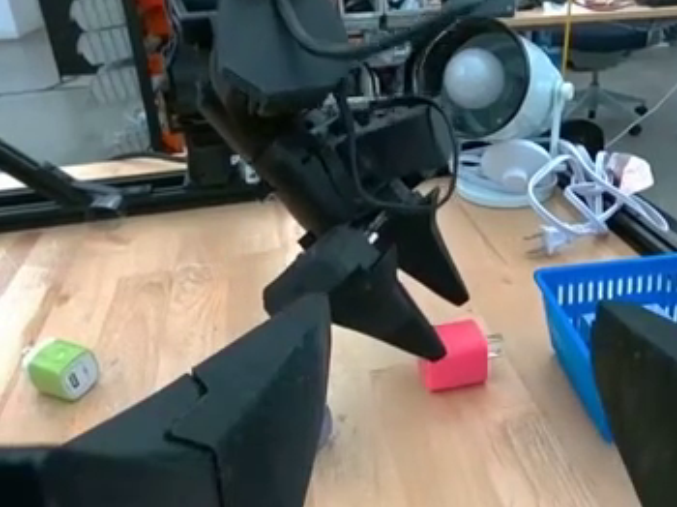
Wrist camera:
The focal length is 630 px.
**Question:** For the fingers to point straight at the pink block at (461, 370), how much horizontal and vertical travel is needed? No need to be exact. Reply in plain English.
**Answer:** Translate 1 inch to the right and 7 inches down.

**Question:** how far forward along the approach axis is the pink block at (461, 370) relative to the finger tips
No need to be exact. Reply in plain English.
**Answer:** Around 9 inches to go.

